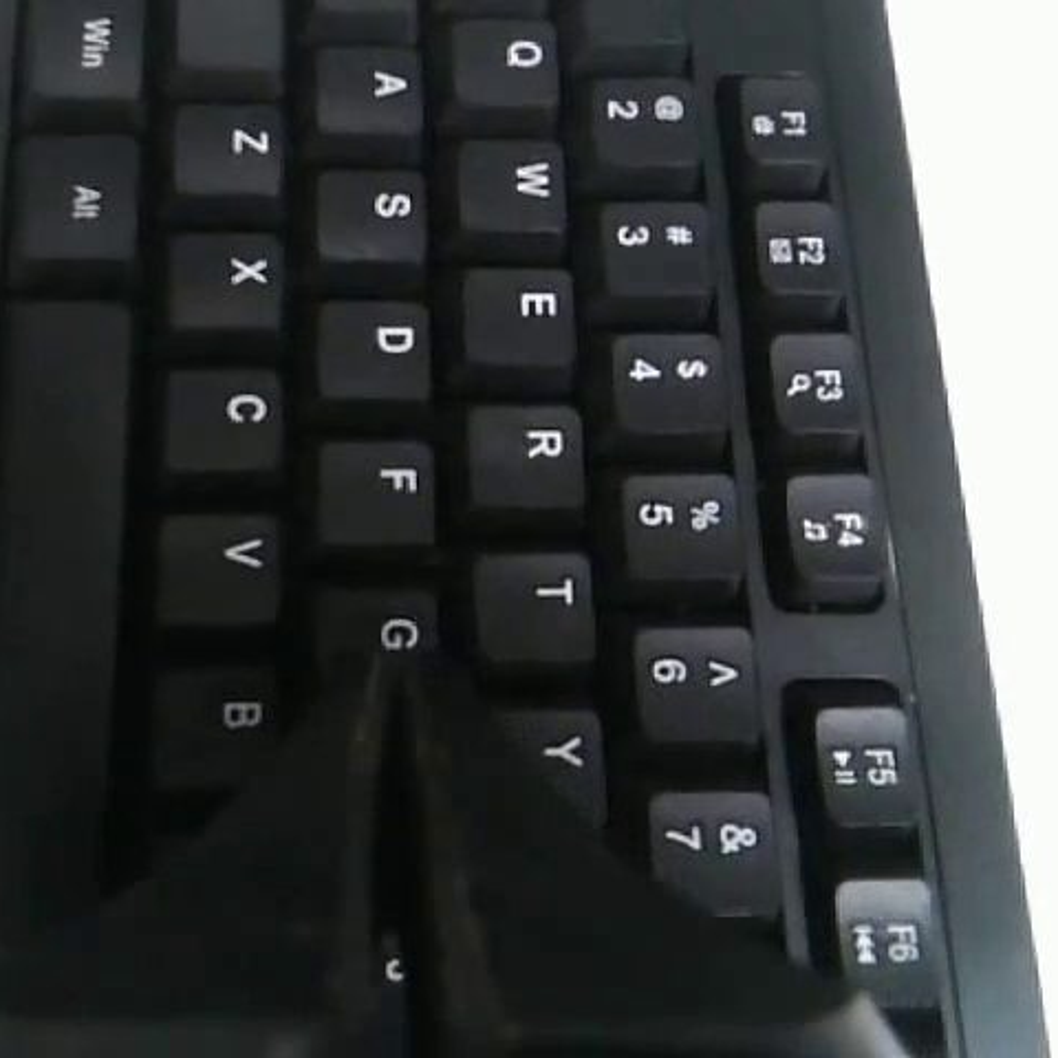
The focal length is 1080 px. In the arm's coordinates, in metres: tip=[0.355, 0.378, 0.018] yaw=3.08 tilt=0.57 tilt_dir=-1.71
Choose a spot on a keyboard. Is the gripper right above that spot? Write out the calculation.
Keyboard: pixel (309, 336)
Where the gripper would land: (390, 786)
Error right in the picture ≈ -0.011 m
Error up in the picture ≈ 0.055 m
Picture right, in the arm's axes = (cos(yaw), sin(yaw)) = (cos(3.08), sin(3.08)) = (-0.998, 0.062)
Picture up, in the arm's axes = (-sin(yaw), cos(yaw)) = (-0.062, -0.998)
Move = error right * picture right + error up * picture up = -0.011 * (-0.998, 0.062) + 0.055 * (-0.062, -0.998) = (0.008, -0.056) m
New position = tip + move = (0.355, 0.378) + (0.008, -0.056) = (0.363, 0.322) m
Length of the move = sqrt(0.008^2 + (-0.056)^2) = 0.057 m
Lined up (within 0.02 m)? 0.057 >= 0.02, so no
